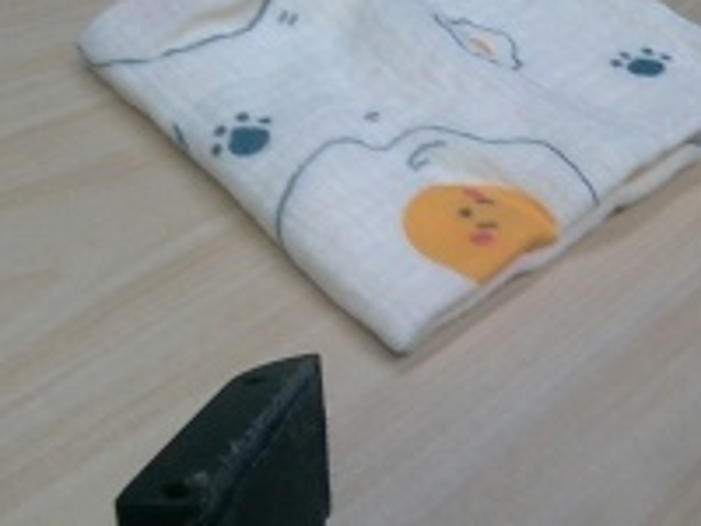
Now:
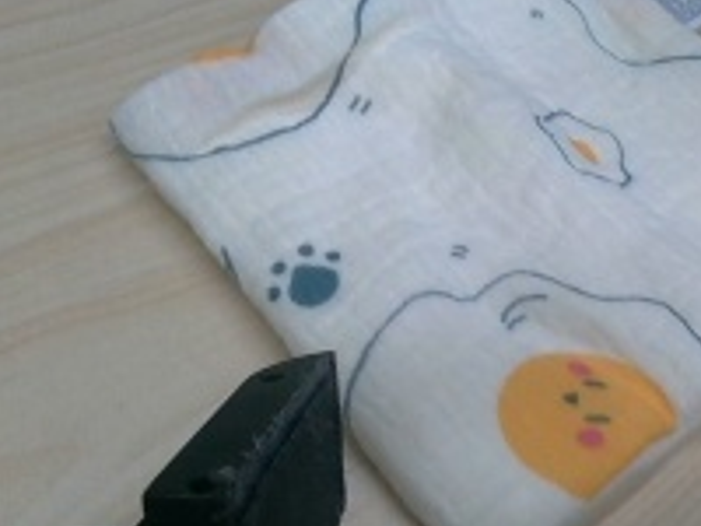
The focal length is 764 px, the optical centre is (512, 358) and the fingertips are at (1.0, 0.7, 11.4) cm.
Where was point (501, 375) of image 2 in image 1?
[407, 196]
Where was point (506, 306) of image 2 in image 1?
[412, 153]
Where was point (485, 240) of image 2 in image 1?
[394, 107]
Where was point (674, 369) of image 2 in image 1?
[552, 188]
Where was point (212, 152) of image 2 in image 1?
[163, 54]
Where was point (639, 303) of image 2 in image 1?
[523, 143]
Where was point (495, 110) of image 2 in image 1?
[400, 11]
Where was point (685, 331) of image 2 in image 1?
[561, 160]
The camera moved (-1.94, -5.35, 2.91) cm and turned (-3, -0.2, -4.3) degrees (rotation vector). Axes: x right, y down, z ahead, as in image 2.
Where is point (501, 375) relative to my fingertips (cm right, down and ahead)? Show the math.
Match in image 1: (407, 196)
Lens distortion: small
With the camera's turn undone = (407, 196) rotated by (3, 0.2, 4.3) degrees = (422, 146)
Shift in y = 146 − 375 = -229 px
Pixels from centre = 146 − 358 = -212 px
Depth = (focal length × move down − pixels from centre × move ahead) ÷ shift = (764 × (-5.35) − (-212) × 2.91) ÷ (-229) = (-4087.4 − (-616.92)) ÷ (-229) = -3470.48 ÷ (-229) = 15.2 cm
Right of the camera = (x − centre x) × depth ÷ focal length = (501 − 512) × 15.2 ÷ 764 = -0.2 cm
Down from the camera = (y − centre y) × depth ÷ focal length = (375 − 358) × 15.2 ÷ 764 = 0.3 cm
From the fingertips = (right, down, depth) − fingertips = (-0.2, 0.3, 15.2) − (1.0, 0.7, 11.4) = (-1.2, -0.4, 3.8) cm
Between the fingers? no
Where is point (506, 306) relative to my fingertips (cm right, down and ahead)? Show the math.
Match in image 1: (412, 153)
Lens distortion: small
With the camera's turn undone = (412, 153) rotated by (3, 0.2, 4.3) degrees = (431, 103)
Shift in y = 103 − 306 = -203 px
Pixels from centre = 103 − 358 = -255 px
Depth = (focal length × move down − pixels from centre × move ahead) ÷ shift = (764 × (-5.35) − (-255) × 2.91) ÷ (-203) = (-4087.4 − (-742.05)) ÷ (-203) = -3345.35 ÷ (-203) = 16.5 cm
Right of the camera = (x − centre x) × depth ÷ focal length = (506 − 512) × 16.5 ÷ 764 = -0.1 cm
Down from the camera = (y − centre y) × depth ÷ focal length = (306 − 358) × 16.5 ÷ 764 = -1.1 cm
From the fingertips = (right, down, depth) − fingertips = (-0.1, -1.1, 16.5) − (1.0, 0.7, 11.4) = (-1.1, -1.8, 5.1) cm
Between the fingers? no
